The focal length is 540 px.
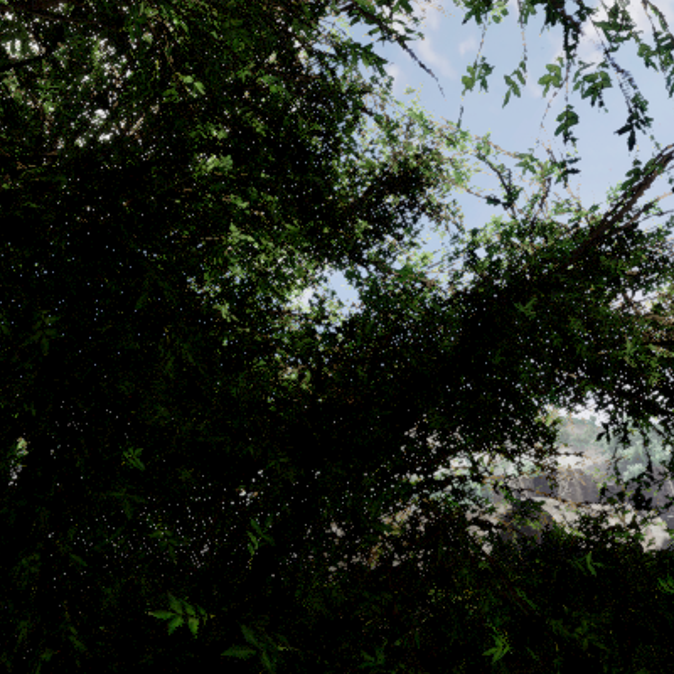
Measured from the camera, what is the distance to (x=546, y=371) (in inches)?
134

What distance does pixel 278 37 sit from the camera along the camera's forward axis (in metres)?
1.75

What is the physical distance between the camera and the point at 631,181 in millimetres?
1744

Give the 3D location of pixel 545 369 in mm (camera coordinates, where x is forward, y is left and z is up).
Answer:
(3303, -1249, -197)

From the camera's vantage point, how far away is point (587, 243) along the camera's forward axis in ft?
8.98

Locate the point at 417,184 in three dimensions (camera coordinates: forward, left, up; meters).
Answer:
(6.91, -1.02, 1.96)

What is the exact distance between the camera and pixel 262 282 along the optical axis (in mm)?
2313

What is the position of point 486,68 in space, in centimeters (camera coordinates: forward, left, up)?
(183, -50, 91)

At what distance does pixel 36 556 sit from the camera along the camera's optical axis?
1.64m

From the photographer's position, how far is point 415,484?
2621 mm

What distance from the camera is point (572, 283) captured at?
2081mm

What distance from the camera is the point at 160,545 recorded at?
169 centimetres
